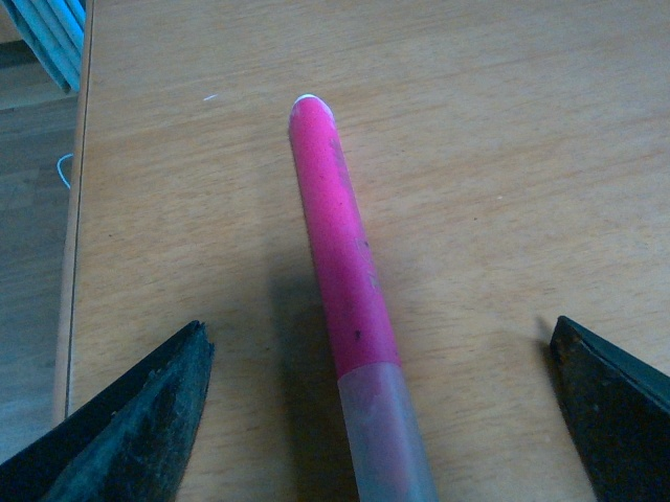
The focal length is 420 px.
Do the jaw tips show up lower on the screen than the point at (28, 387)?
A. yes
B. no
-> B
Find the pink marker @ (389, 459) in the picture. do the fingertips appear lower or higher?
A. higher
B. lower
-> A
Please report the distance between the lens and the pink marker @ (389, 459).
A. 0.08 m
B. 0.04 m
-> A
